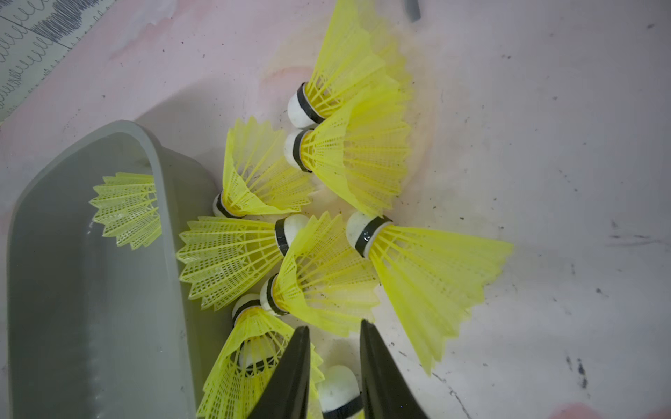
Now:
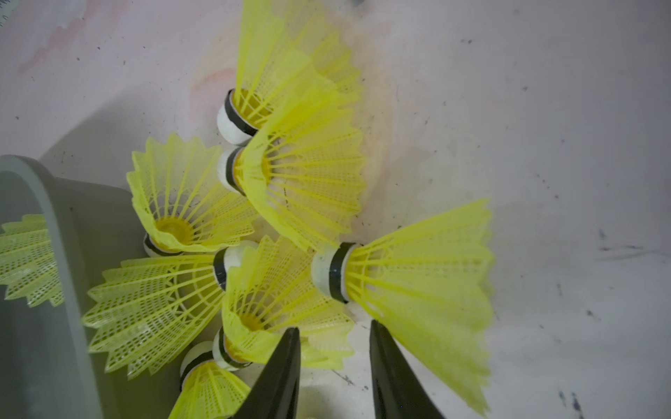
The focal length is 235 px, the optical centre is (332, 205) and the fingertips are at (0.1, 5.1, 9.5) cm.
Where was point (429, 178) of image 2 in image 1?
[464, 168]
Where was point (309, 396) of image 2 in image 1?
[340, 348]
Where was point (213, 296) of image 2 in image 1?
[271, 255]
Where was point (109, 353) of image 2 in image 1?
[192, 284]
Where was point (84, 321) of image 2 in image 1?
[177, 256]
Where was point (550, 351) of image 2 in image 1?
[560, 322]
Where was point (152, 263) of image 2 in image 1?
[225, 221]
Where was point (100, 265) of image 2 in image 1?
[185, 217]
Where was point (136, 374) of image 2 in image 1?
[206, 307]
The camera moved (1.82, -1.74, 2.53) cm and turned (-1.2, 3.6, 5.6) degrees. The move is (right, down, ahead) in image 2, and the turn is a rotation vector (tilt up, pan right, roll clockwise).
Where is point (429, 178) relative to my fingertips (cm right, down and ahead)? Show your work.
Same point in image 1: (464, 168)
Lens distortion: small
Corrected for the turn = (464, 168) rotated by (1.2, -3.6, -5.6) degrees = (441, 153)
Parallax in y = 153 − 178 = -25 px
Pixels from centre = 153 − 205 = -52 px
Depth = (focal length × move down − pixels from centre × move ahead) / parallax = (235 × (-1.74) − (-52) × 2.53) / (-25) = (-408.9 − (-131.56)) / (-25) = -277.34 / (-25) = 11.1 cm
Right of the camera = (x − centre x) × depth / focal length = (429 − 332) × 11.1 / 235 = 4.6 cm
Down from the camera = (y − centre y) × depth / focal length = (178 − 205) × 11.1 / 235 = -1.3 cm
From the fingertips = (right, down, depth) − fingertips = (4.6, -1.3, 11.1) − (0.1, 5.1, 9.5) = (4.5, -6.4, 1.6) cm
Between the fingers? no
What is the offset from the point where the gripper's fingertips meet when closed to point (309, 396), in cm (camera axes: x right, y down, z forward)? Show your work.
Same point in image 1: (340, 348)
Lens distortion: small
Corrected for the turn = (340, 348) rotated by (1.2, -3.6, -5.6) degrees = (339, 340)
Parallax in y = 340 − 396 = -56 px
Pixels from centre = 340 − 205 = 135 px
Depth = (focal length × move down − pixels from centre × move ahead) / parallax = (235 × (-1.74) − 135 × 2.53) / (-56) = (-408.9 − 341.55) / (-56) = -750.45 / (-56) = 13.4 cm
Right of the camera ≈ -1.3 cm
Down from the camera ≈ 10.2 cm
From the fingertips = (right, down, depth) − fingertips = (-1.3, 10.2, 13.4) − (0.1, 5.1, 9.5) = (-1.4, 5.1, 3.9) cm
Between the fingers? no
